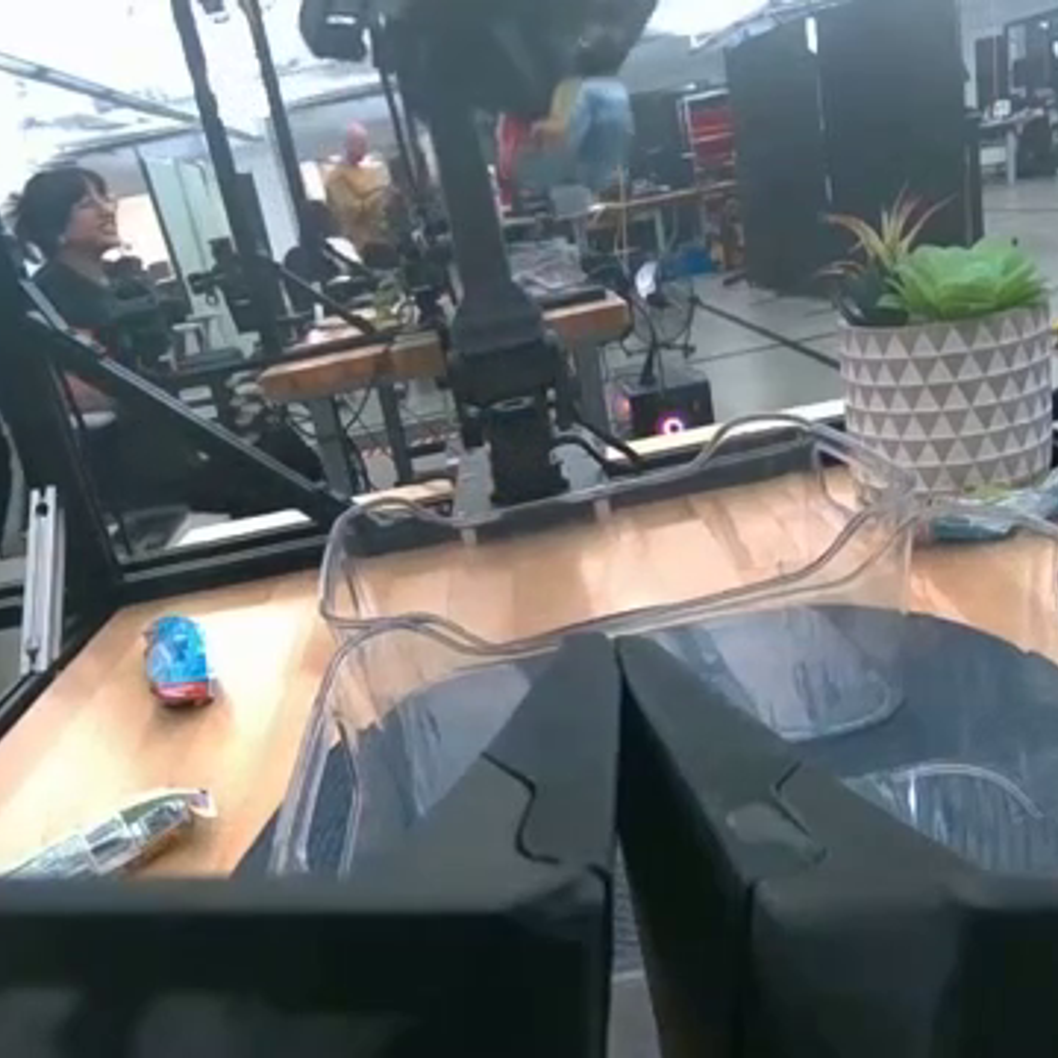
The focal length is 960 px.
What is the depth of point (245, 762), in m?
0.496
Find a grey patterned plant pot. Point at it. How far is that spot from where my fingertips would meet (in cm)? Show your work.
Where the fingertips would meet: at (624, 687), depth ≈ 10.9 cm
Grey patterned plant pot: at (950, 380), depth ≈ 59.2 cm
Forward = object depth − fingertip depth = 59.2 − 10.9 = 48.3 cm
Right of the fingertips ≈ 25.0 cm
Down from the fingertips ≈ -10.9 cm
Total distance = √(forward² + right² + down²) = √(48.3² + 25.0² + (-10.9)²) = 55.5 cm
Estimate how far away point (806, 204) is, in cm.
411.5
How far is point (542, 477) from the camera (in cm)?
75.8
